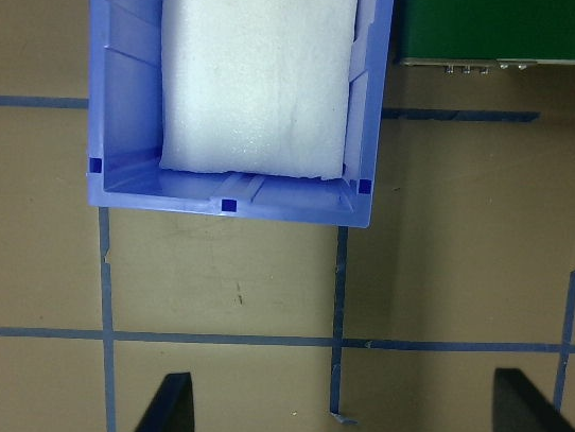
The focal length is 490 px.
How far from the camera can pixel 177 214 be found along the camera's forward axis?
19.65 inches

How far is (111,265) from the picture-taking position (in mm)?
512

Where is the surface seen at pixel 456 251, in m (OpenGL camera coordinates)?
(0.173, -0.036, -0.499)

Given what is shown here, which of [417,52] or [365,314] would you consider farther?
[365,314]

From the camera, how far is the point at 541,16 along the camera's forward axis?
14.97 inches

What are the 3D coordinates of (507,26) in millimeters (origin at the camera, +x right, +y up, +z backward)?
(175, 151, -383)

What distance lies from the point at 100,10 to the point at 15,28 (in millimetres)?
195

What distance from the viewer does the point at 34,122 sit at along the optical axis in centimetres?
48.5

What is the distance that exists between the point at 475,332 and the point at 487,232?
108 mm

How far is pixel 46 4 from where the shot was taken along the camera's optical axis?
0.462m

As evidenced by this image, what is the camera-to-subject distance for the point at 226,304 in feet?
1.697

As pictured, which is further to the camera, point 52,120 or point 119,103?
point 52,120

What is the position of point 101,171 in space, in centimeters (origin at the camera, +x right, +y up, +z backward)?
(-13.1, 3.1, -34.9)

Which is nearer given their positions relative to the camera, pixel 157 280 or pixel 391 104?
pixel 391 104

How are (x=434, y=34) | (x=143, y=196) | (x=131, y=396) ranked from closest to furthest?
(x=143, y=196), (x=434, y=34), (x=131, y=396)

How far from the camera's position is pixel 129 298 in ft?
1.702

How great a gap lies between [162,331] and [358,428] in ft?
0.778

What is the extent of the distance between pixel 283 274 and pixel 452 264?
0.174 metres

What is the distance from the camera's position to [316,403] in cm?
53.8

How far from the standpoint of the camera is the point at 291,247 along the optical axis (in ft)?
1.650

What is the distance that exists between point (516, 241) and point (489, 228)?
0.031 m

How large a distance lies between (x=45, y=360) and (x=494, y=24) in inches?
21.42

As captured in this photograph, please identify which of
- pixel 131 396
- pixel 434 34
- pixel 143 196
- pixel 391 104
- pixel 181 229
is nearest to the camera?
pixel 143 196
